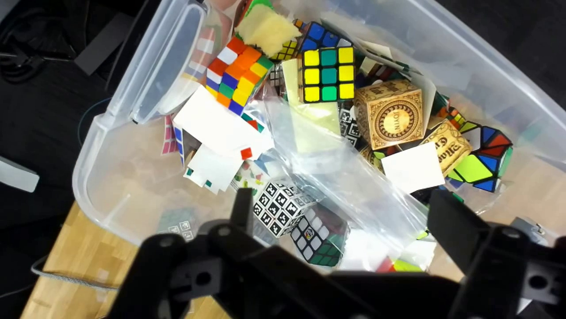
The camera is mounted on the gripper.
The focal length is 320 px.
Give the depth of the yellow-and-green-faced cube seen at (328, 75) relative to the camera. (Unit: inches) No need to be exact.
Looks like 14 inches.
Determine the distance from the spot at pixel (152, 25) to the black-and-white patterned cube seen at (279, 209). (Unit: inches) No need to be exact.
Around 10 inches, point to point.
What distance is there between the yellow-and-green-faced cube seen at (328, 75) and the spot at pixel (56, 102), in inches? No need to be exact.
Somewhere around 49 inches.
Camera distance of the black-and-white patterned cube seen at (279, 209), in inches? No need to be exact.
The camera is 16 inches from the black-and-white patterned cube seen at (279, 209).
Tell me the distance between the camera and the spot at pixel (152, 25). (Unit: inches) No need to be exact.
It's roughly 9 inches from the lens.
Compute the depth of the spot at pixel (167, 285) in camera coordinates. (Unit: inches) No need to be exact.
Somewhere near 4 inches.
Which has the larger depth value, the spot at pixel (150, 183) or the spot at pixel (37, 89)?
The spot at pixel (37, 89) is deeper.
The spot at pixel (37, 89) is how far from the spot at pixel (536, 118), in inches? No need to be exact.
Close to 58 inches.
